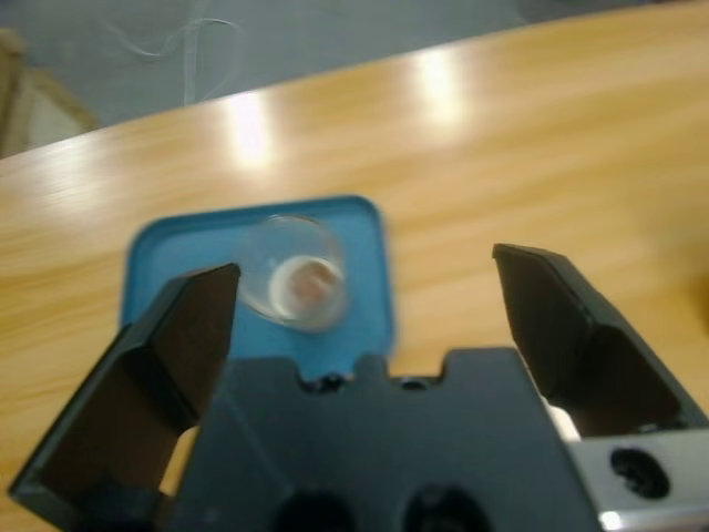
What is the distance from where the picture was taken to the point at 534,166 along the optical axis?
0.317 m

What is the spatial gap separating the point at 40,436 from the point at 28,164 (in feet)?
0.992

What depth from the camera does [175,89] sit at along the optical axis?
139.5 centimetres

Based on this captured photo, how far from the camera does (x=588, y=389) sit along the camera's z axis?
0.077 m

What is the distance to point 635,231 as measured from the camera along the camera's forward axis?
293 millimetres

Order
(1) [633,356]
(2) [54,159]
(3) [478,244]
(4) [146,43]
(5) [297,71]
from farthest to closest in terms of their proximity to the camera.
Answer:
1. (4) [146,43]
2. (5) [297,71]
3. (2) [54,159]
4. (3) [478,244]
5. (1) [633,356]

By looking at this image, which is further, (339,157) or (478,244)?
(339,157)

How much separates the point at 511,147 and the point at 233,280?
0.316 metres

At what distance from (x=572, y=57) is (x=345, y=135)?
26.0cm

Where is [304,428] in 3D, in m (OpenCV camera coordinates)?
(-0.008, 0.021, 0.048)

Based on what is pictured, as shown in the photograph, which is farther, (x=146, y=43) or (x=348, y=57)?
(x=146, y=43)

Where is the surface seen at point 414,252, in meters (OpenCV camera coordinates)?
(0.049, -0.033, 0.303)

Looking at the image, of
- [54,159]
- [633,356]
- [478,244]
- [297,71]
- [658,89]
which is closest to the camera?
[633,356]

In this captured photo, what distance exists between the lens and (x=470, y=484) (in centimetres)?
4.1

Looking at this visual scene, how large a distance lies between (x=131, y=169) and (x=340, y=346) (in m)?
0.300

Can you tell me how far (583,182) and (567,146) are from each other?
0.133 ft

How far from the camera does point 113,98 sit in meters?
1.416

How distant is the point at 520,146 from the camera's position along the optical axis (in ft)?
1.064

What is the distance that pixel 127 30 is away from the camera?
5.055 ft

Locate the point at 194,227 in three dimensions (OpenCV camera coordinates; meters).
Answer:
(-0.164, -0.059, 0.322)

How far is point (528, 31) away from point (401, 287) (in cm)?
32.9

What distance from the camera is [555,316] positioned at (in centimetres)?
8.4
